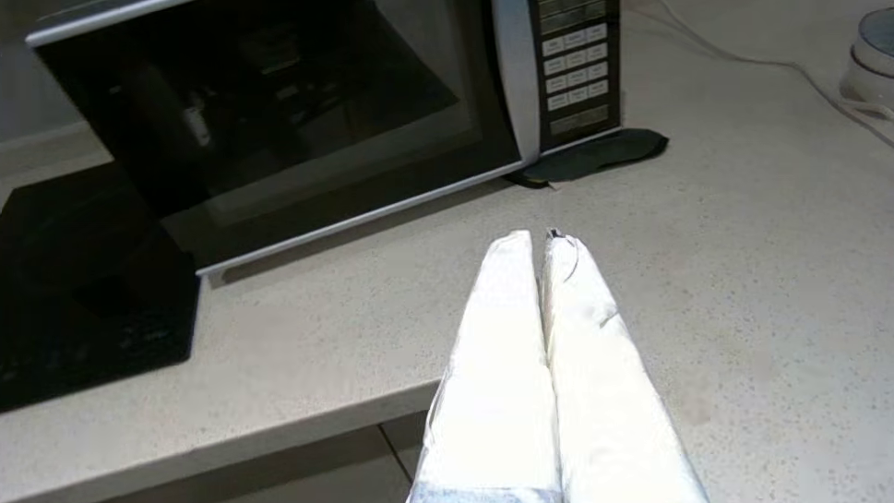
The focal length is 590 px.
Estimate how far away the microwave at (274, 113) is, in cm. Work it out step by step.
Physical size ≈ 51.1 cm
Edge pixels: (80, 113), (619, 113)
Apparent size = 619 - 80 = 539 px
Distance = focal length × physical size / apparent size = 590 × 51.1 / 539 = 55.9 cm
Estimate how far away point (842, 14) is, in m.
0.76
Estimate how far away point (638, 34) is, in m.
0.83
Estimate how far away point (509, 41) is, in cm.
53.4
